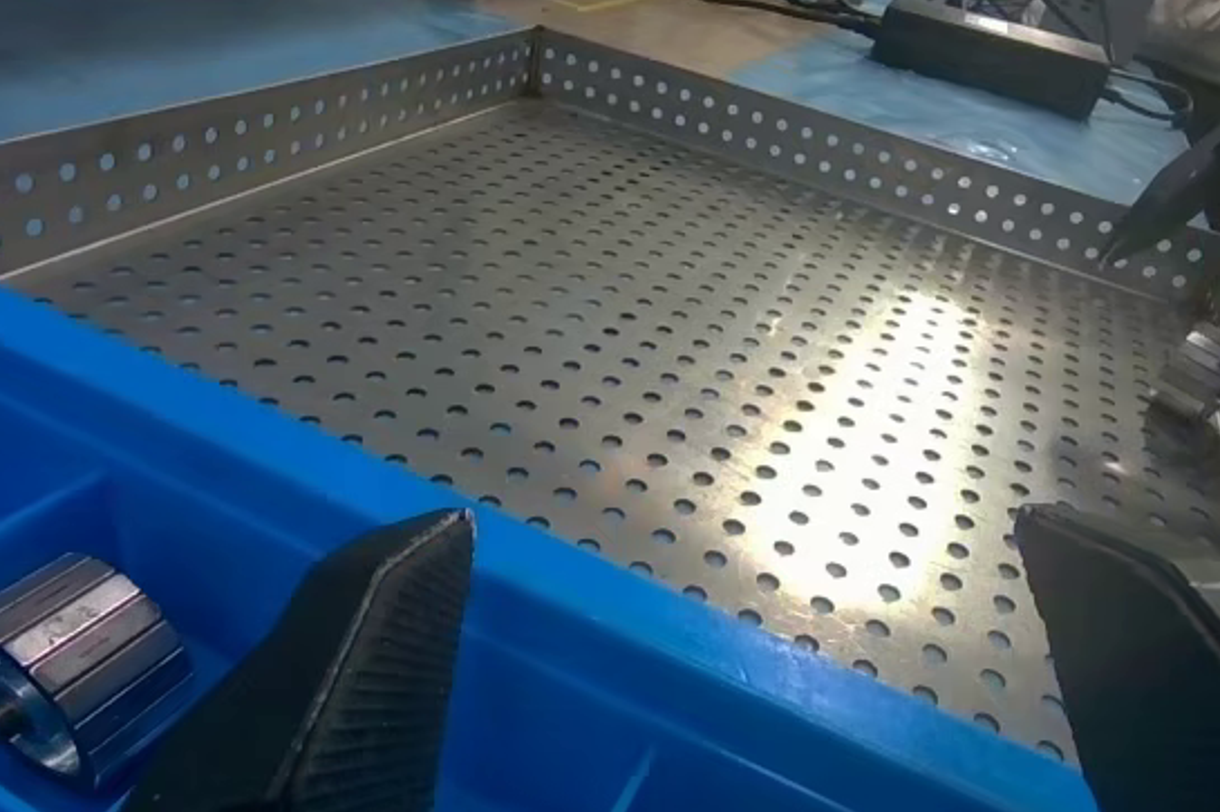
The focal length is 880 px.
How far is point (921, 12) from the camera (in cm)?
78.6
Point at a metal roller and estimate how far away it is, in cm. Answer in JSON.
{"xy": [63, 661], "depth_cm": 13.3}
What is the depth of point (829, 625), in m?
0.22
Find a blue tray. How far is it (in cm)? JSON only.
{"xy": [681, 801], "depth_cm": 13.9}
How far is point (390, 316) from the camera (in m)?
0.30
